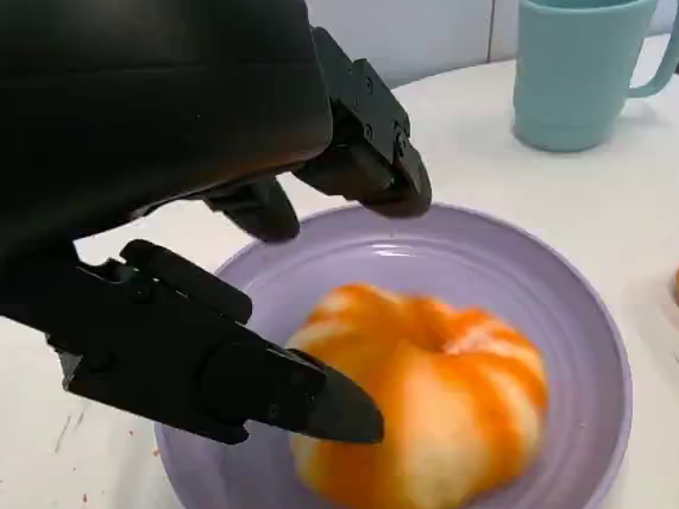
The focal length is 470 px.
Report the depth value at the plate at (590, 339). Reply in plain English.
The range from the camera to the plate at (590, 339) is 0.202 metres.
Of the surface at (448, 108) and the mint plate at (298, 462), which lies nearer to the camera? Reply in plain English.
I don't see a mint plate.
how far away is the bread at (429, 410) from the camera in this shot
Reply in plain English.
The distance from the camera to the bread at (429, 410) is 0.148 metres.
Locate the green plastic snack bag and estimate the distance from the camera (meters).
I can't spot any green plastic snack bag.
